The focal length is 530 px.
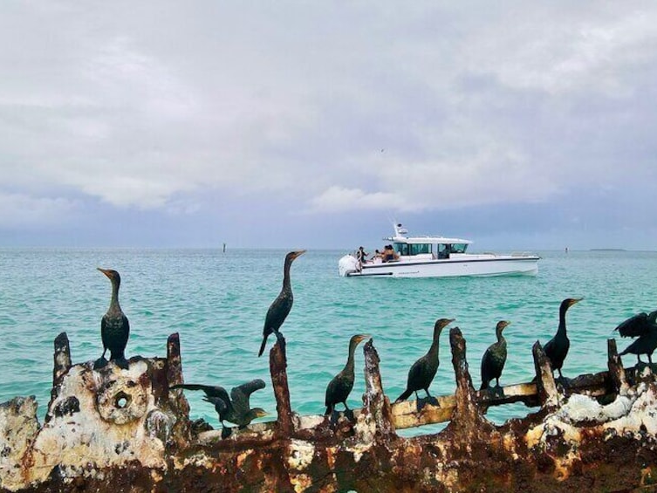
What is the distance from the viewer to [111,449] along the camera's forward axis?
3.70 meters

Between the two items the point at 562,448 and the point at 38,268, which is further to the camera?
the point at 38,268

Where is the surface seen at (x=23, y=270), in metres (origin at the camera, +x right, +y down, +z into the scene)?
(-40.53, 3.16, 70.31)

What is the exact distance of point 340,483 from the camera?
3.88 m

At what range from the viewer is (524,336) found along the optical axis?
1851cm

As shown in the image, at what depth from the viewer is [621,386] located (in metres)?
4.36

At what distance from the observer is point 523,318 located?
2302 centimetres

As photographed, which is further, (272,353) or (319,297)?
(319,297)

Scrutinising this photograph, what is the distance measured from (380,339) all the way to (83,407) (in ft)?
50.2

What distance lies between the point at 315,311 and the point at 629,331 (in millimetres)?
21991

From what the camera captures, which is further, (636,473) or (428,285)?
(428,285)

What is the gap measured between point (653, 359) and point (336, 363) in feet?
25.0

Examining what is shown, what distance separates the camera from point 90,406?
371 centimetres

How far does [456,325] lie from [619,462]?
59.7 ft

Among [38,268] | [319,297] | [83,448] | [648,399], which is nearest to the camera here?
[83,448]

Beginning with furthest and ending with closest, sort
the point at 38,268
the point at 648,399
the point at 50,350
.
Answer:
1. the point at 38,268
2. the point at 50,350
3. the point at 648,399

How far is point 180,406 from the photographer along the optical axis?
12.7 ft

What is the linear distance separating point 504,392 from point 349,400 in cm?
642

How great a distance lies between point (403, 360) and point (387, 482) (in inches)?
442

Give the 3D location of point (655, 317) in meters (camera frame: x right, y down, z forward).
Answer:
(3.18, 0.69, 5.09)

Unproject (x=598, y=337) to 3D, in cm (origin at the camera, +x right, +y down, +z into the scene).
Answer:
(917, 309, 1784)

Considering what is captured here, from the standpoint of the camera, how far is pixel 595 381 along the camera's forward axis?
4.51 metres

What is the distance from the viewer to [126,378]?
3798 mm
